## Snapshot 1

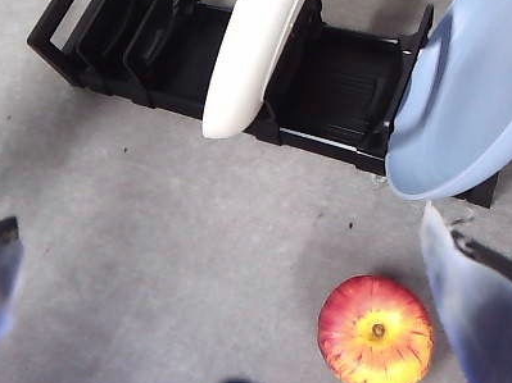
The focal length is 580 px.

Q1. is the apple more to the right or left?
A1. Right.

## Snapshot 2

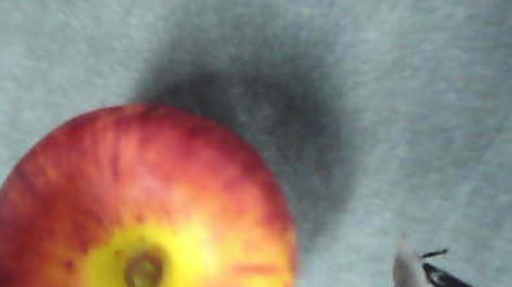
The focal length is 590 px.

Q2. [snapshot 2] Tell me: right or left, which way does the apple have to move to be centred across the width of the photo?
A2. Right.

